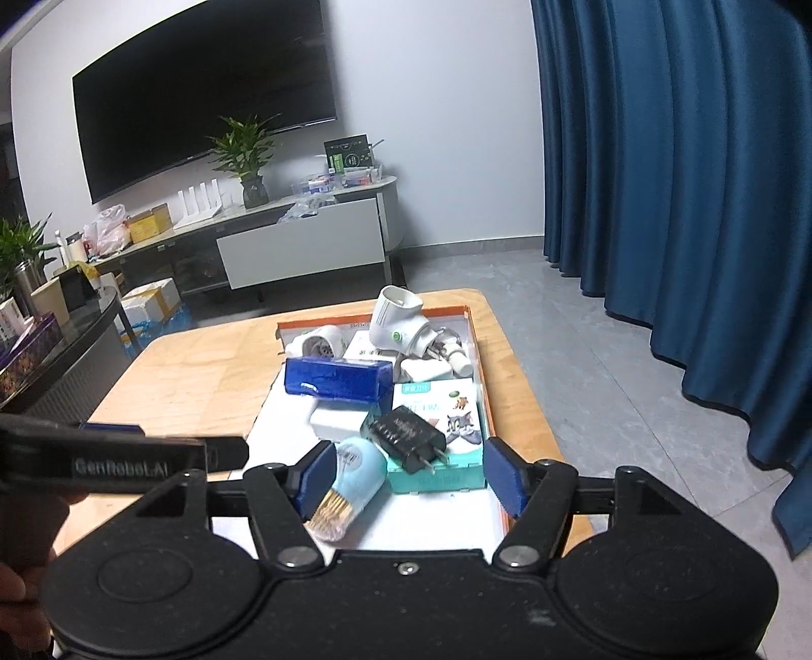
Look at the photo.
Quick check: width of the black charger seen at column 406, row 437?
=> about 48 mm
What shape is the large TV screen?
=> Rectangular
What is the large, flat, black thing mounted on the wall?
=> A television
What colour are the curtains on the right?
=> Dark blue
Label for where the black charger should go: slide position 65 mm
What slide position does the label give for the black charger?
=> The label gives a slide position of 65 mm.
